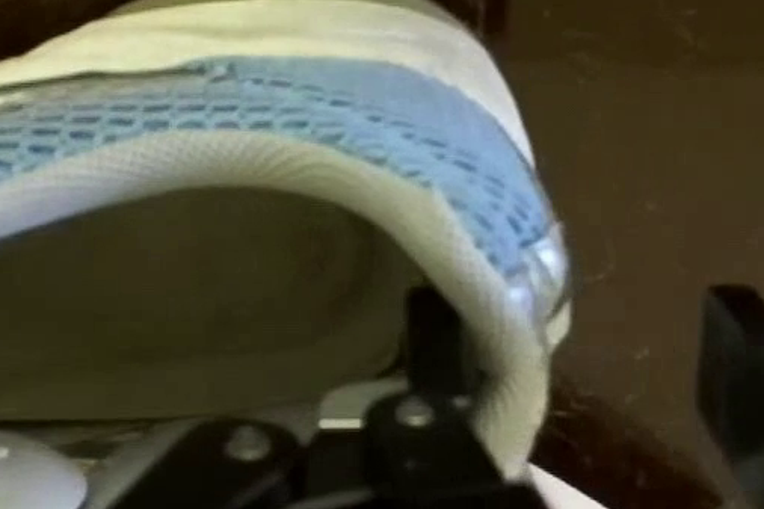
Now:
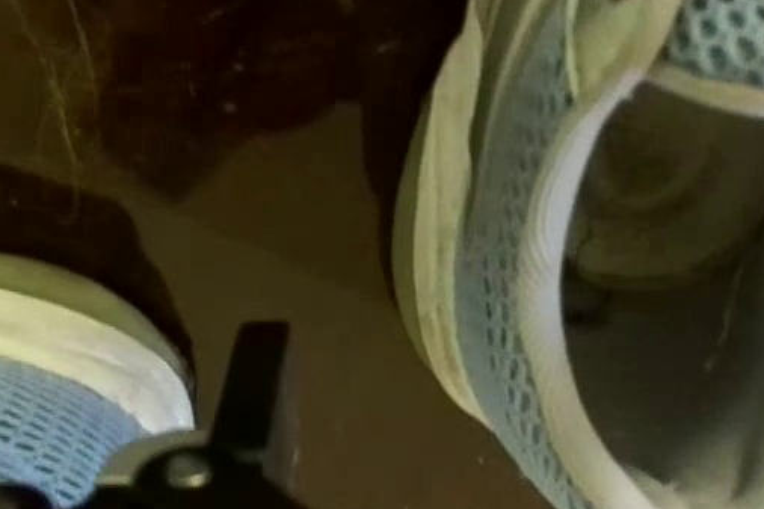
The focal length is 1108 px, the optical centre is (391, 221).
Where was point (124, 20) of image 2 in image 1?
out of view
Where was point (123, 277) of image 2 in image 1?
out of view
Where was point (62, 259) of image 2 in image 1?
out of view
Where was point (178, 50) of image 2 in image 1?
out of view
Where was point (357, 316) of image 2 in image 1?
out of view
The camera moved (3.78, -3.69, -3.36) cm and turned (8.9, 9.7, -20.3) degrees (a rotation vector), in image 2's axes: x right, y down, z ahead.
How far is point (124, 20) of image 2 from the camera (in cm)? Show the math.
In image 1: out of view, so can't triangulate
Estimated depth: about 24.4 cm
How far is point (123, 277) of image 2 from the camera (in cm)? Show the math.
In image 1: out of view, so can't triangulate
Estimated depth: about 26.2 cm
